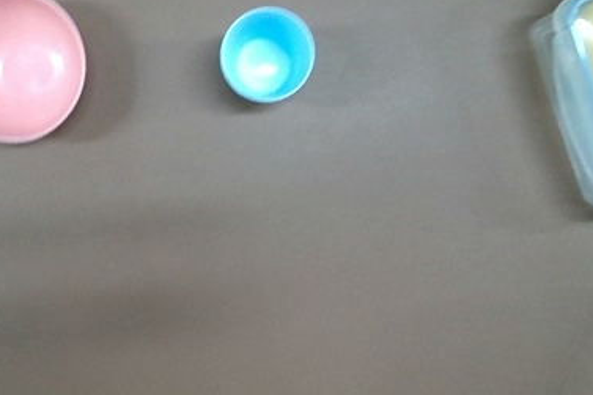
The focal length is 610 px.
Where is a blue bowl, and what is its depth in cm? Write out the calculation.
Location: (269, 46)
Edges: (234, 22), (299, 87)
Apparent span = sqrt((299 - 234)**2 + (87 - 22)**2) = 92 px
Real span ~ 8.1 cm
Distance from the camera = focal length * real span / apparent span = 610 * 8.1 / 92 = 53.7 cm
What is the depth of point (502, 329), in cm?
59.6
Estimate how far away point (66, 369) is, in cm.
61.4
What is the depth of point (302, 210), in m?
0.591
